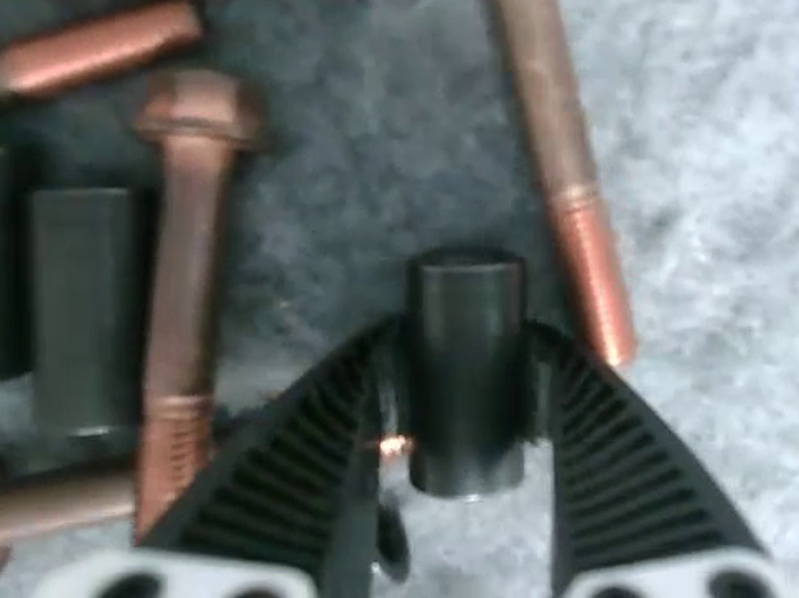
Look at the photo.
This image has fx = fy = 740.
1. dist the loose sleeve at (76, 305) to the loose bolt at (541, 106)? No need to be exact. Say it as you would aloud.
three inches
